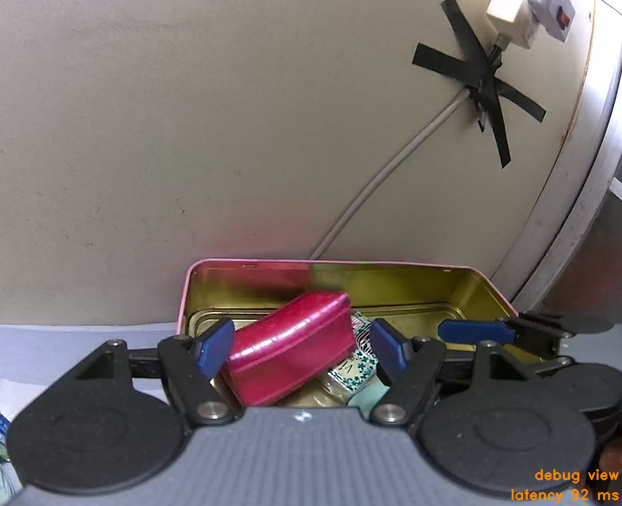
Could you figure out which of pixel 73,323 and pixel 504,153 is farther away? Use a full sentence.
Out of pixel 73,323 and pixel 504,153, the one further from the camera is pixel 504,153.
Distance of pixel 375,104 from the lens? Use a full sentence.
By my estimate, pixel 375,104 is 19.9 cm from the camera.
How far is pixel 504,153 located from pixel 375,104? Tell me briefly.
The distance separating pixel 504,153 and pixel 375,104 is roughly 17.3 cm.
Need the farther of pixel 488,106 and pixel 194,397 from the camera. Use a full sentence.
In terms of distance to the camera, between pixel 488,106 and pixel 194,397 the larger belongs to pixel 488,106.
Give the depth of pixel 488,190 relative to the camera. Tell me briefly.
In camera coordinates, pixel 488,190 has a depth of 28.5 cm.
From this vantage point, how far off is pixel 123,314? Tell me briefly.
Pixel 123,314 sits 21.7 cm from the camera.
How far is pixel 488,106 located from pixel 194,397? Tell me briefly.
Pixel 488,106 and pixel 194,397 are 31.1 cm apart.
